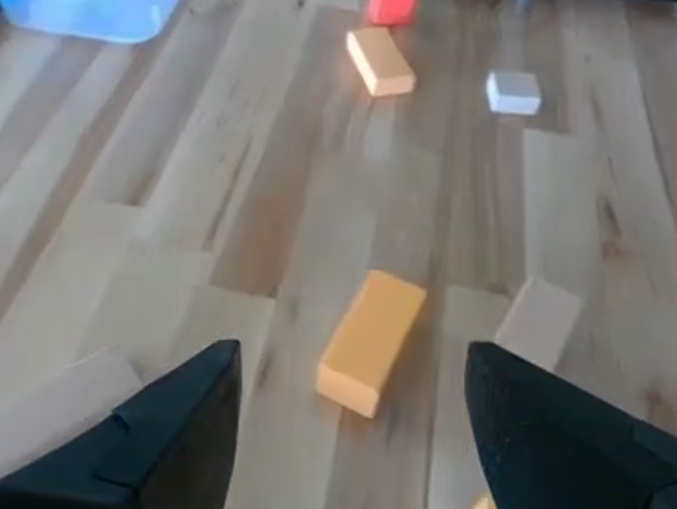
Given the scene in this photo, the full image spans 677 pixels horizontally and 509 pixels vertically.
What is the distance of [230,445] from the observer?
94 millimetres

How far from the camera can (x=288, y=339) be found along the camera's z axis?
0.991 feet

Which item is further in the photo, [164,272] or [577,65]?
[577,65]

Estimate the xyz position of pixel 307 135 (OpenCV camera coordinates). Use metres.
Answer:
(-0.021, -0.079, 0.396)

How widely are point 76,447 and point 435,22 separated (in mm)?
486

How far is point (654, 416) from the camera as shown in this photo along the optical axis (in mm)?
293

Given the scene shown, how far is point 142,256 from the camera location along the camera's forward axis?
325 millimetres

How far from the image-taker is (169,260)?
0.325 m

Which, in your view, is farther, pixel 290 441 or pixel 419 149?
pixel 419 149

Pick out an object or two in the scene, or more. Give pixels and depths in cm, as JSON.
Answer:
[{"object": "orange block", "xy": [373, 337], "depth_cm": 27.3}, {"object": "plain wood block", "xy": [536, 322], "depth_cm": 28.5}]

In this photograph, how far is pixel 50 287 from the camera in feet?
1.013

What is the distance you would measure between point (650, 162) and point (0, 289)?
406 mm

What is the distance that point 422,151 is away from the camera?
0.395 meters

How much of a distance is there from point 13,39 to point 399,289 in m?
0.360

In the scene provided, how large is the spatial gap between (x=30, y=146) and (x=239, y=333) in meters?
0.195

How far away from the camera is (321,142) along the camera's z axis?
39.2 centimetres

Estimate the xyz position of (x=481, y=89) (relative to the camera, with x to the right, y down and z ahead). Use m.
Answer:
(0.103, -0.120, 0.441)

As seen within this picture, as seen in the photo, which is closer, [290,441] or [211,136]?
[290,441]
